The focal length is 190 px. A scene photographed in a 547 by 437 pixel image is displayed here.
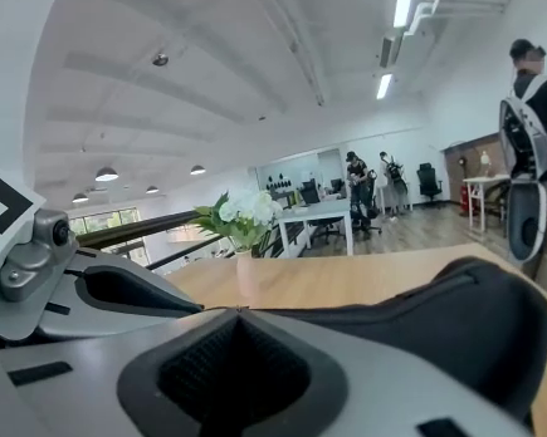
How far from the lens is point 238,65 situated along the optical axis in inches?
118.45

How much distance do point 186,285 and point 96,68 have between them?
3778mm

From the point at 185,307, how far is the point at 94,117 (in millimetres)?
5068

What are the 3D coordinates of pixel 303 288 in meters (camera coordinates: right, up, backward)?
(0.085, -0.188, -0.502)

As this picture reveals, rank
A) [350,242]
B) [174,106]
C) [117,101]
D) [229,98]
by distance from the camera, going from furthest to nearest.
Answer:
[229,98], [174,106], [117,101], [350,242]

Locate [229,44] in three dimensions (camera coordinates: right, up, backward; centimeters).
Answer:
(-59.5, 286.1, -240.6)

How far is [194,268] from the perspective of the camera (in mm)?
799

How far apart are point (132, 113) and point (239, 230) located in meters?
4.771

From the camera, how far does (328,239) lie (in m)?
3.539

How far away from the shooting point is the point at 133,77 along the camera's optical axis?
7.645ft

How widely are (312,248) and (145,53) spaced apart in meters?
4.202

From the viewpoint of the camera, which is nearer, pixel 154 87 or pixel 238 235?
pixel 238 235

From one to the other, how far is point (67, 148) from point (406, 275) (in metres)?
6.140

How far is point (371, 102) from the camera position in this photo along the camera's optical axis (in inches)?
180.37

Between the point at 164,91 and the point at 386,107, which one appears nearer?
the point at 164,91

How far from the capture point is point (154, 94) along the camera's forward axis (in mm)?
2986

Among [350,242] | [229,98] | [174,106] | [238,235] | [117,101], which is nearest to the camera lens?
[238,235]

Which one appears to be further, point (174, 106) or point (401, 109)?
point (401, 109)

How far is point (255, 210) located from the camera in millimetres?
416

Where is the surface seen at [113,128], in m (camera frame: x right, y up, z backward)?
(-3.665, 2.183, -3.254)

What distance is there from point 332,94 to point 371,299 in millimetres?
5661

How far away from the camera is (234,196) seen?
16.96 inches

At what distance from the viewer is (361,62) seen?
10.706 feet
